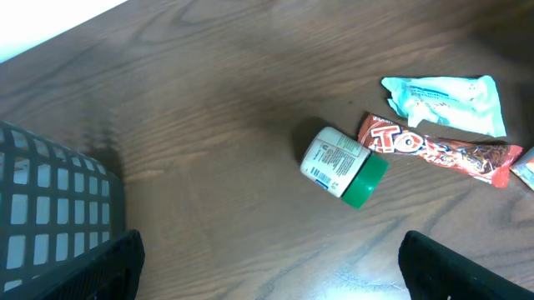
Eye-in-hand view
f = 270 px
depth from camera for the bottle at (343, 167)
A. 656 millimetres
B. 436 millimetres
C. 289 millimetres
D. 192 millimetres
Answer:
C
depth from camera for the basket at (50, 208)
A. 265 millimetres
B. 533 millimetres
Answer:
A
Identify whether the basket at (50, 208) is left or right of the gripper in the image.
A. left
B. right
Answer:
A
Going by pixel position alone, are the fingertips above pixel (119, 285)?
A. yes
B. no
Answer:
A
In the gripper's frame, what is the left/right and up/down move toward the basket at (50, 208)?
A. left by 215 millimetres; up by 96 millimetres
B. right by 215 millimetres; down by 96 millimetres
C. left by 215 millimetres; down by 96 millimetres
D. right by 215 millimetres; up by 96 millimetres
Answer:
C
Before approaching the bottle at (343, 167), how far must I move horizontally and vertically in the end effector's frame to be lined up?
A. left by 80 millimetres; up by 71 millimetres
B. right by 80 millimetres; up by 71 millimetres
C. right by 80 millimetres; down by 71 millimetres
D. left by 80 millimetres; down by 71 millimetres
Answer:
C
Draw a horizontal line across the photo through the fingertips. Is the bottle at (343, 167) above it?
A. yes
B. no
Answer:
A
